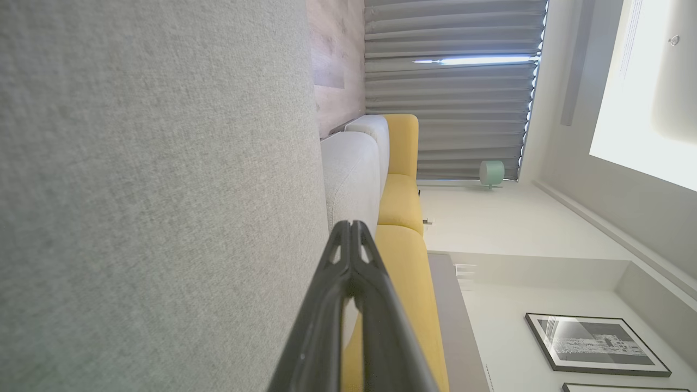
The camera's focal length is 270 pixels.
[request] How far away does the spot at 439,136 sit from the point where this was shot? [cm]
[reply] Its depth is about 351.6 centimetres.
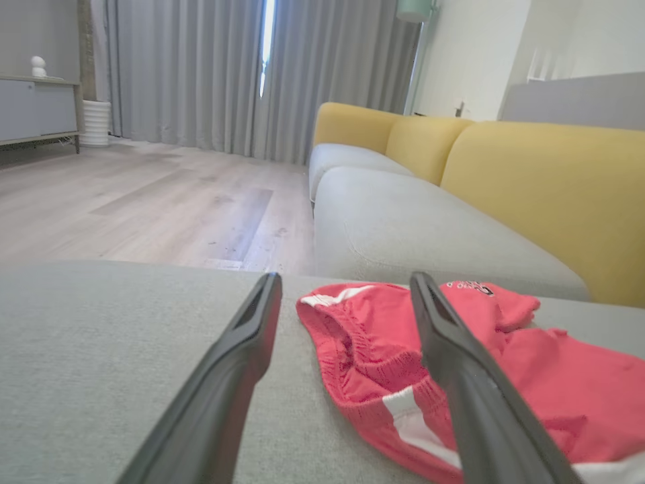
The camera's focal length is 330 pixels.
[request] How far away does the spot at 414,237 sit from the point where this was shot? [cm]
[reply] Its depth is about 69.2 centimetres.
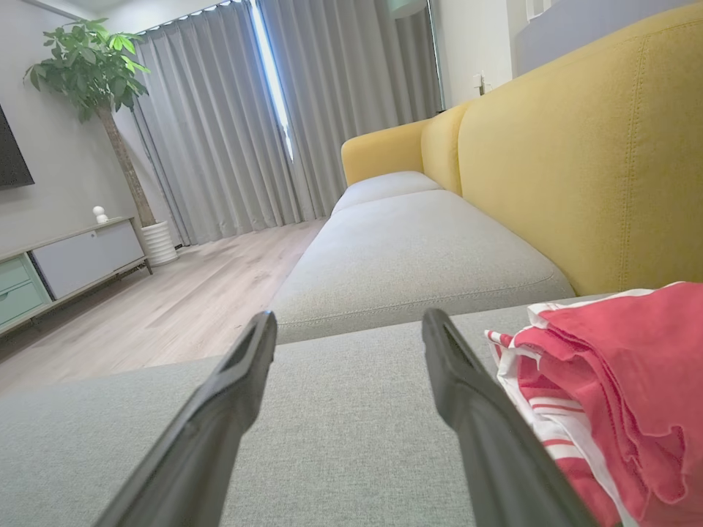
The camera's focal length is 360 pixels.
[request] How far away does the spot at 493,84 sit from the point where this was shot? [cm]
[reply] Its depth is about 190.8 centimetres.
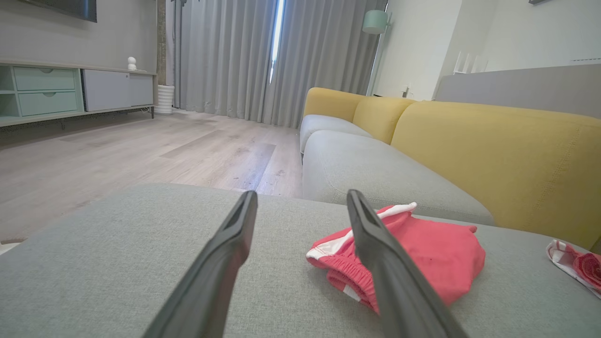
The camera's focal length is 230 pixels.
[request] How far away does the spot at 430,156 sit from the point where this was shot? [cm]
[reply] Its depth is about 117.4 centimetres.
